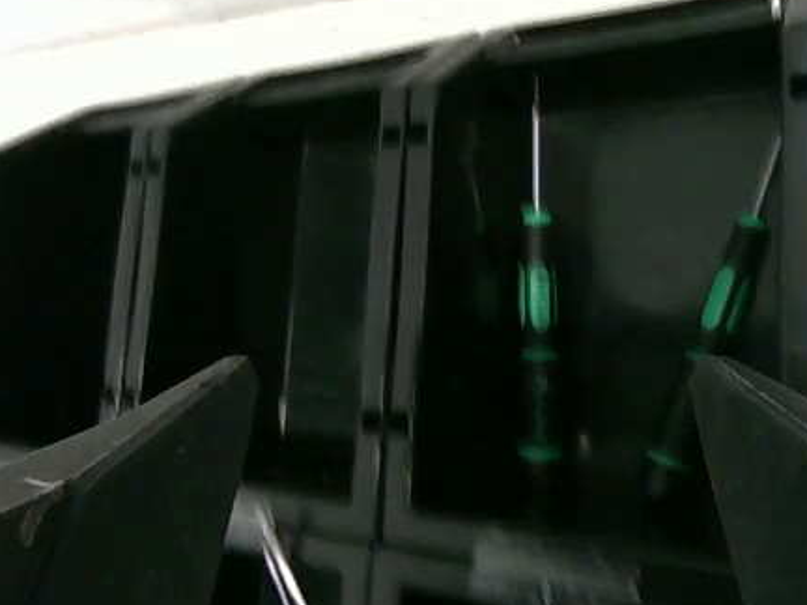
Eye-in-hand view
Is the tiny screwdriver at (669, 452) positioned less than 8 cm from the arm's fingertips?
No.
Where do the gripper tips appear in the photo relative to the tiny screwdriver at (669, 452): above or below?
Above.
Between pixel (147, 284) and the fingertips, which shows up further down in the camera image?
The fingertips.
